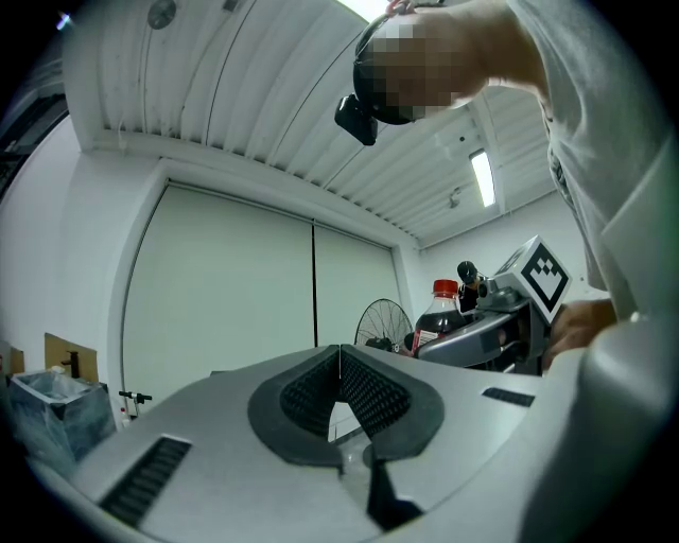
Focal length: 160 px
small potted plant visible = no
pixel of the bottle = [438, 313]
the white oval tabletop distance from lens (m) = no white oval tabletop in this image
camera range to the spot at pixel [265, 320] (m) = 1.35
